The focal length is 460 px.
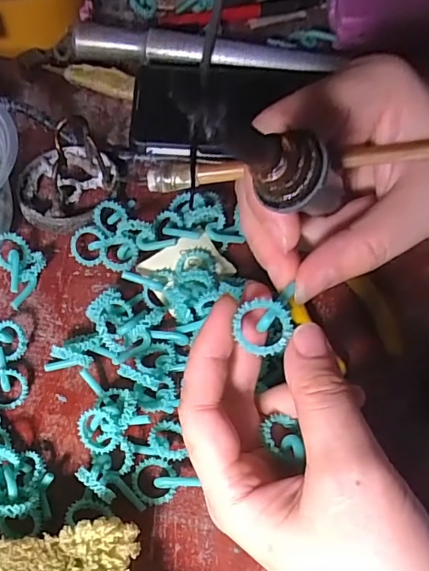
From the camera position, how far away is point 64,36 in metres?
0.422

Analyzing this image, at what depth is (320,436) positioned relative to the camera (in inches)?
6.21

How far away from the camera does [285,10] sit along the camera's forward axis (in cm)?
47.4

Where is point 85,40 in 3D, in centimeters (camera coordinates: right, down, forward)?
(-10.6, -17.9, 40.3)

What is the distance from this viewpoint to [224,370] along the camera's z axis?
7.31 inches

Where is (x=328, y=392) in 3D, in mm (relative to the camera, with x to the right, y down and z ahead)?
(39, 40, 168)

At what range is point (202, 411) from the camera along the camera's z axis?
0.176m

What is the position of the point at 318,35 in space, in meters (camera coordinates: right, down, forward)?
(0.072, -0.180, 0.440)

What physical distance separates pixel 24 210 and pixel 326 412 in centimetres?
23.6

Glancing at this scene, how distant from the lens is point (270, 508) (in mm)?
155

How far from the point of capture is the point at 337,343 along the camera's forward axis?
28.1 cm

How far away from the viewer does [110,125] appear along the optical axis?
0.381m

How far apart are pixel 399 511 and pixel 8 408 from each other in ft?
0.624

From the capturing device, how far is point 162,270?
28.4 centimetres
